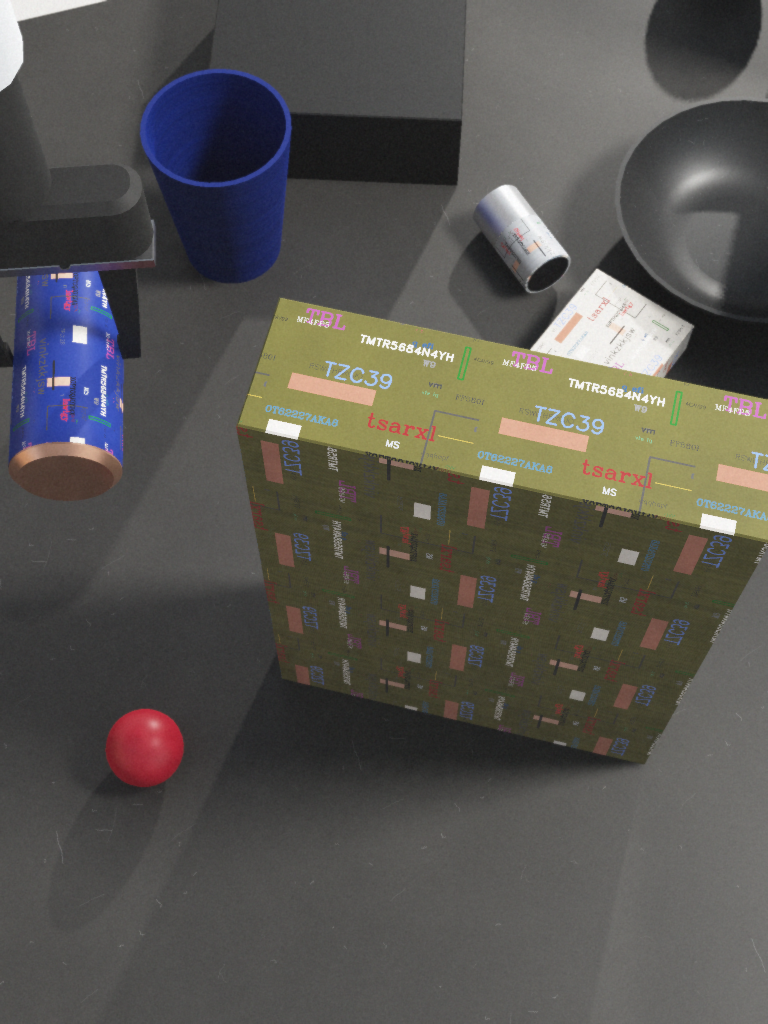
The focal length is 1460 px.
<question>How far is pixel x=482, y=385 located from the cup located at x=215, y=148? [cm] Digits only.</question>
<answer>40.3</answer>
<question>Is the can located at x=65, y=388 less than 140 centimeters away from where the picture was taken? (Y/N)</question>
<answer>Y</answer>
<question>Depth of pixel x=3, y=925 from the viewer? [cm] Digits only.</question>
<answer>73.6</answer>
